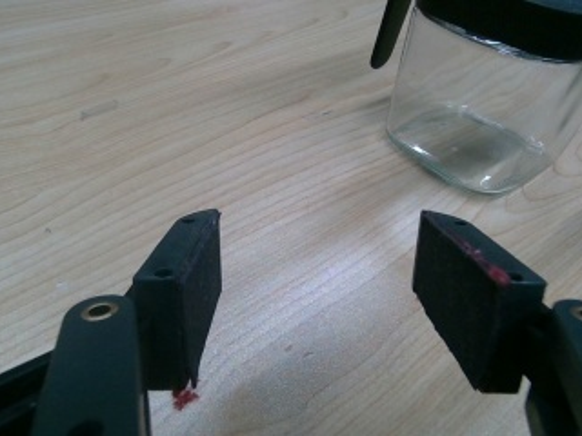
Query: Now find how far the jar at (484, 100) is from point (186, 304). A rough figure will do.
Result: 15 cm
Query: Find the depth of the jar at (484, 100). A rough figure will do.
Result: 16 cm
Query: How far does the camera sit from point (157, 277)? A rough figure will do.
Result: 7 cm
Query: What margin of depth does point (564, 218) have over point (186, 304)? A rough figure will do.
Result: 11 cm
